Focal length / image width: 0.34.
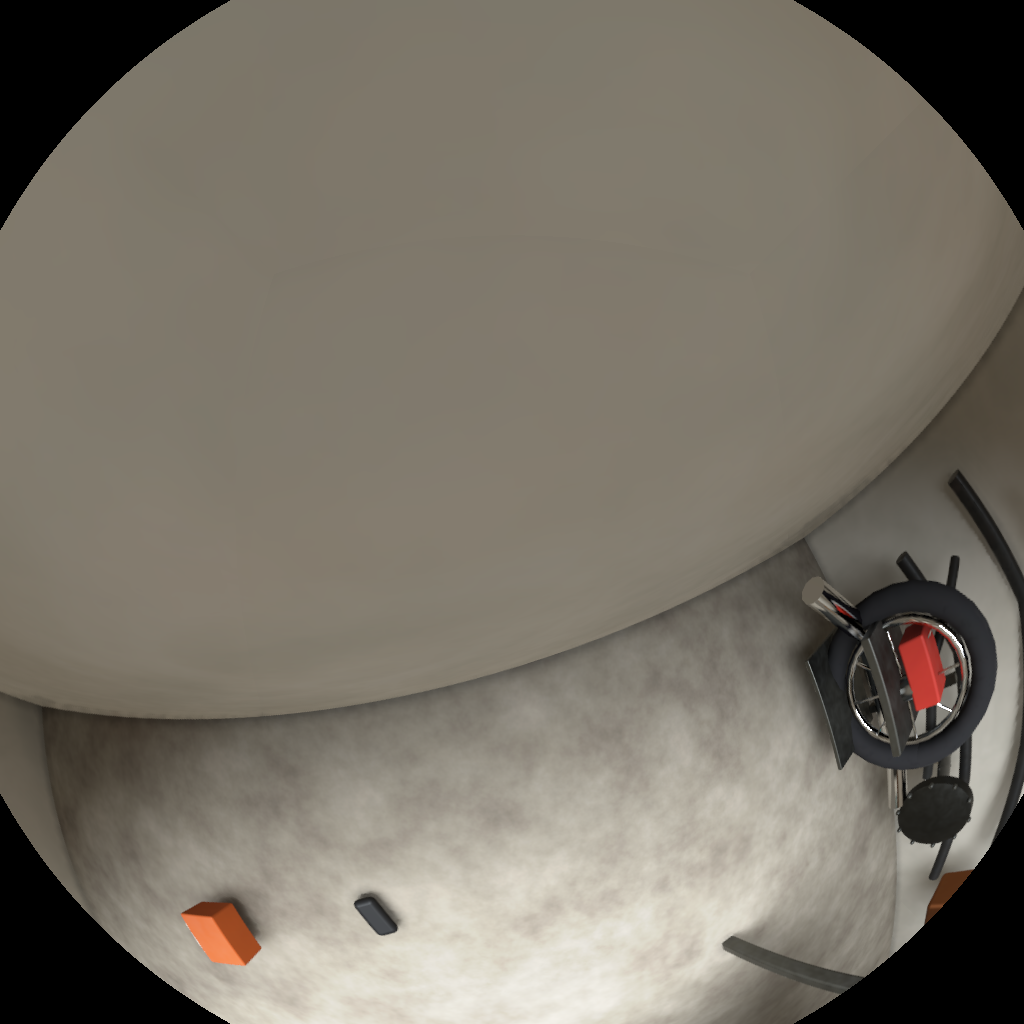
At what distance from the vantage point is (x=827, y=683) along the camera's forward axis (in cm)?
82.5

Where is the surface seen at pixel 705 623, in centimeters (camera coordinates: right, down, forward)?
(72.7, 41.9, 114.1)

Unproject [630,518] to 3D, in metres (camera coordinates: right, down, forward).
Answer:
(0.081, 0.004, 0.230)

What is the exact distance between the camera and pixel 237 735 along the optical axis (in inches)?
25.89

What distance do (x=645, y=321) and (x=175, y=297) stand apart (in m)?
0.127

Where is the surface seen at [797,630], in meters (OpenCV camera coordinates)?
(1.317, 0.546, 1.184)

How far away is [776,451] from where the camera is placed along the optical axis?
8.89 inches

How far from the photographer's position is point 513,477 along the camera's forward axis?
14.5cm

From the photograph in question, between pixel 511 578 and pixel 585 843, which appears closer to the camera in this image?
pixel 511 578

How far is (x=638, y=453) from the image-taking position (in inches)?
6.33

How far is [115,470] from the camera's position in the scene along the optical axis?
0.199ft

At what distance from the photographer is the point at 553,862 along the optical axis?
0.636 m

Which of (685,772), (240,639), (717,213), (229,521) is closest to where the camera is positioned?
(717,213)

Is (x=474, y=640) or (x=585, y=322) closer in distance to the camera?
(x=585, y=322)

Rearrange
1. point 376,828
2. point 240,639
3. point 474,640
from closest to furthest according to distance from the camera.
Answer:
point 240,639 → point 474,640 → point 376,828

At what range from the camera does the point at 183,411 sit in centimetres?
6.3

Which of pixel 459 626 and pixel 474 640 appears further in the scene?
pixel 474 640

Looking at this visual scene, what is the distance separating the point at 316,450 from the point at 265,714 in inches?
40.33

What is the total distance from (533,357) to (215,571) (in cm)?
16.8

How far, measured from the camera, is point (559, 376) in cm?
10.5

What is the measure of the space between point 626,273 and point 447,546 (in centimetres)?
14.5

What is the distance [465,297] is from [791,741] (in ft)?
5.643

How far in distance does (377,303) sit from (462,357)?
0.093 ft
